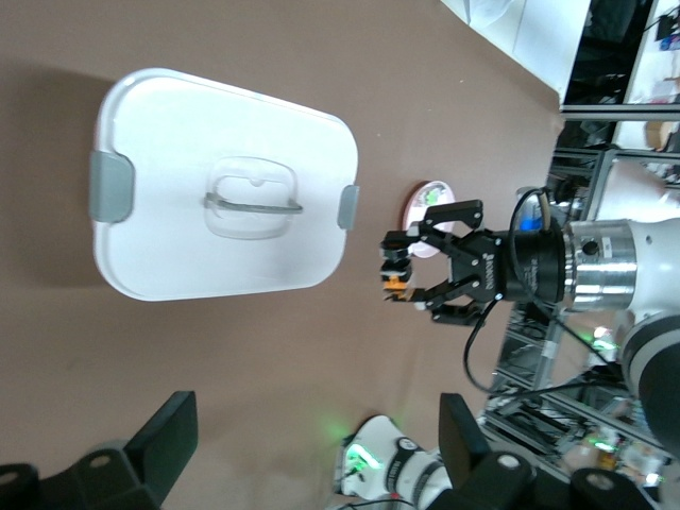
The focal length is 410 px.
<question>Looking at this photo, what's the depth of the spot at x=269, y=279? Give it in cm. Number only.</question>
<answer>54.1</answer>
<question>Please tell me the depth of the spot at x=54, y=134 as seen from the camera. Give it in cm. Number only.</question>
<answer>47.0</answer>
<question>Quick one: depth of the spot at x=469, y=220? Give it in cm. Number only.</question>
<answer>42.0</answer>
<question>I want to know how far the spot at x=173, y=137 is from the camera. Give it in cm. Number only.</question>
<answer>41.1</answer>
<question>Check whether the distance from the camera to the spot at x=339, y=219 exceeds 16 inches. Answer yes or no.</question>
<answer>Yes.</answer>
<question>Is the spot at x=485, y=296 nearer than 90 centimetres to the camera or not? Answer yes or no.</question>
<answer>Yes.</answer>
